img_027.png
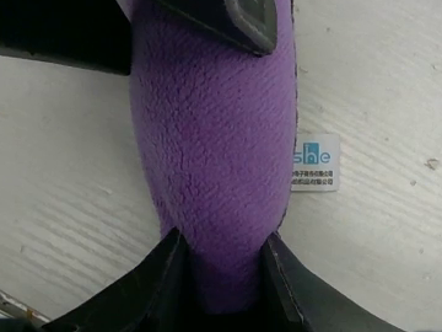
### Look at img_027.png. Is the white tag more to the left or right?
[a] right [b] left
a

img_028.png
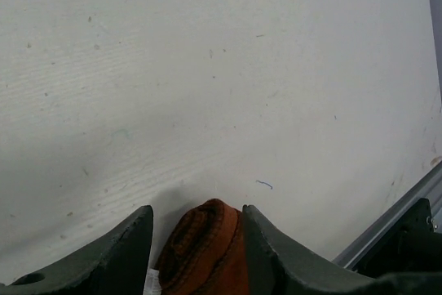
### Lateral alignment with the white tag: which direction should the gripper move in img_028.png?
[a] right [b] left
b

